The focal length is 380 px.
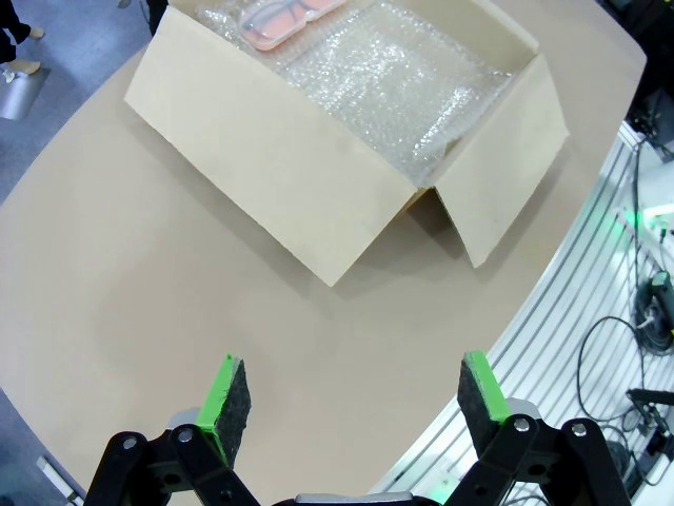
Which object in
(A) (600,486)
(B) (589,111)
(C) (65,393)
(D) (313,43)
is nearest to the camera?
(A) (600,486)

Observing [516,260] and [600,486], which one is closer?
[600,486]

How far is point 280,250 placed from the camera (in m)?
0.404

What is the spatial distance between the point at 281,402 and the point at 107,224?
0.928 ft

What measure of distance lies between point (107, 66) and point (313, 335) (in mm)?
1602

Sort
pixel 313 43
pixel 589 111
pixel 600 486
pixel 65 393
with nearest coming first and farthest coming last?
pixel 600 486 < pixel 65 393 < pixel 313 43 < pixel 589 111

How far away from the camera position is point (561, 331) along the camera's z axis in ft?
1.889

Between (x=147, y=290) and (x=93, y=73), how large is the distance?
1499 mm

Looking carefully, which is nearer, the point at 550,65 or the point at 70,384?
the point at 70,384

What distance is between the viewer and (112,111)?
1.335ft

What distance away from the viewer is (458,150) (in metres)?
0.333

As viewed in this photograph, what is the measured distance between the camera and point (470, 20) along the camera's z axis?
0.393 m

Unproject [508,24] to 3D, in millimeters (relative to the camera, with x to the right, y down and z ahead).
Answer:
(206, -281, 365)

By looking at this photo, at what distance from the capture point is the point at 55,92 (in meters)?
1.253

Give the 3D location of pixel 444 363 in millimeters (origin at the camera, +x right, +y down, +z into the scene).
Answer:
(120, 116, 403)

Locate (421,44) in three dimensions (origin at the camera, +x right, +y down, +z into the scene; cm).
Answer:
(11.3, -28.4, 44.5)

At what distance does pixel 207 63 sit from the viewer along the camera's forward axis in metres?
0.337

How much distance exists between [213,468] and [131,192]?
396 mm

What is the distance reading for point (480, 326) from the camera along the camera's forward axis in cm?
41.2

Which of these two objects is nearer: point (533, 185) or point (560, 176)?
point (533, 185)

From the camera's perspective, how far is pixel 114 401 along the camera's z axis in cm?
36.2

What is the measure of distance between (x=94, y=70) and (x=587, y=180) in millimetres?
1792

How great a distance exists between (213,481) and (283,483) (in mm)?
346
